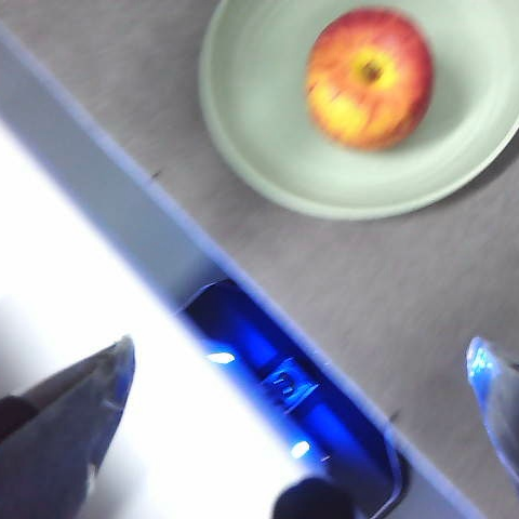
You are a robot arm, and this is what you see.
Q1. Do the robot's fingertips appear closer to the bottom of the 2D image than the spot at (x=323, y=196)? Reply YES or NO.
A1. YES

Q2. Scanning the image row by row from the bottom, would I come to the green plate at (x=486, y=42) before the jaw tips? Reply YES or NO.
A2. NO

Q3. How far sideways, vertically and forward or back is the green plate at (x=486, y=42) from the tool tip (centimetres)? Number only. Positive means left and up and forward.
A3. -11.0, +8.7, +20.8

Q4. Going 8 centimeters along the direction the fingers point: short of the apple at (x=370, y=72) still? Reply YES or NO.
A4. YES

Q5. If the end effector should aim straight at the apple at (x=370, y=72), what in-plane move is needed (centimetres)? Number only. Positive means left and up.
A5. -3.3, +7.0

